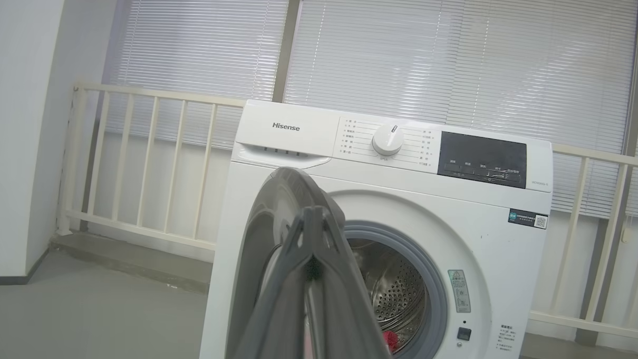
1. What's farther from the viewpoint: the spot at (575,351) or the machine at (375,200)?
The spot at (575,351)
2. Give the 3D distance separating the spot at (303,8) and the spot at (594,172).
1.79 m
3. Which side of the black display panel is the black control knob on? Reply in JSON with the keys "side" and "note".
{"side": "left", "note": "The control knob is white, not black."}
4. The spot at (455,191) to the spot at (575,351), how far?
1.59 m
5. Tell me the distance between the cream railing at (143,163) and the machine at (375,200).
1.51 m
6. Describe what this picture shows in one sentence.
A gray gripper reaches toward a white front-loading washing machine with its door open, standing in front of a pale railing and windows with closed blinds.
